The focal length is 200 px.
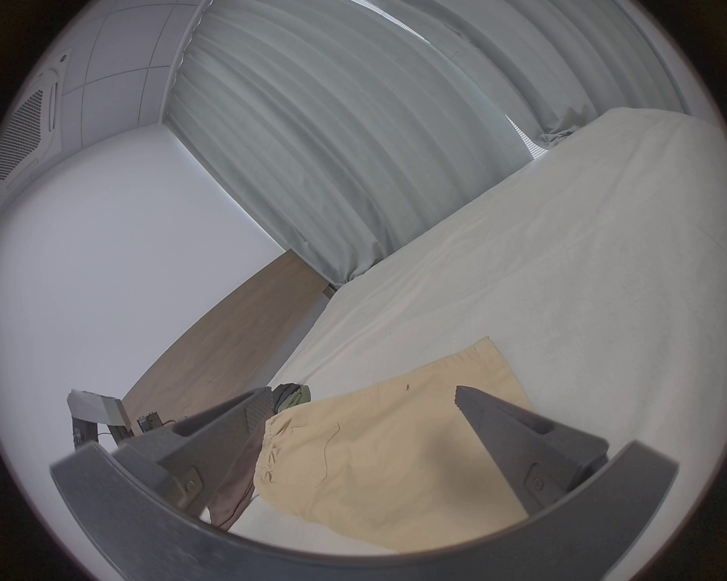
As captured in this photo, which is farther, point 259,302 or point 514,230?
point 259,302

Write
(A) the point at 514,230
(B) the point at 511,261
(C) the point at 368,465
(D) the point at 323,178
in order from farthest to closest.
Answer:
(D) the point at 323,178
(A) the point at 514,230
(B) the point at 511,261
(C) the point at 368,465

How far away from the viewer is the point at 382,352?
422 mm

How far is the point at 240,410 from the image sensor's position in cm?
6.1

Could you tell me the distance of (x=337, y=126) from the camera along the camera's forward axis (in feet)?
2.64

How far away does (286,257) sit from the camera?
1.32m

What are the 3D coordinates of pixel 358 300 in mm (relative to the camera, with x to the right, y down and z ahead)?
(-22, 40, 883)

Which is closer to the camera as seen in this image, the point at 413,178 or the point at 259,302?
the point at 413,178

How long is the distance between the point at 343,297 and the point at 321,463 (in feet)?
3.04

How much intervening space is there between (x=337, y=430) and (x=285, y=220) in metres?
1.33

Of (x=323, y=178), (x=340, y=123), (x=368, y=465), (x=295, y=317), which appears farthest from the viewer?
(x=295, y=317)

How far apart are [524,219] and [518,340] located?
345 mm

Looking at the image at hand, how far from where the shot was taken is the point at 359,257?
4.132 ft

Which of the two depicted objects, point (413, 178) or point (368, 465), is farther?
point (413, 178)

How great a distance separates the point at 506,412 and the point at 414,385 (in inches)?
9.18

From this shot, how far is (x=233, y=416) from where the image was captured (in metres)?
0.06

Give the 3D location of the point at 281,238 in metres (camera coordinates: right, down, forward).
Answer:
(-0.584, -0.380, 1.330)

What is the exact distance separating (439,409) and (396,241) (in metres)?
1.00

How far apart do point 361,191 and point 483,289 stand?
923 millimetres

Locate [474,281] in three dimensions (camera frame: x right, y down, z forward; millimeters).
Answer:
(225, -19, 364)

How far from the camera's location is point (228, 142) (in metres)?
0.99

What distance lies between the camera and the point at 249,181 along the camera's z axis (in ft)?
3.77

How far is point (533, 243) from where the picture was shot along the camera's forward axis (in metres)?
0.29
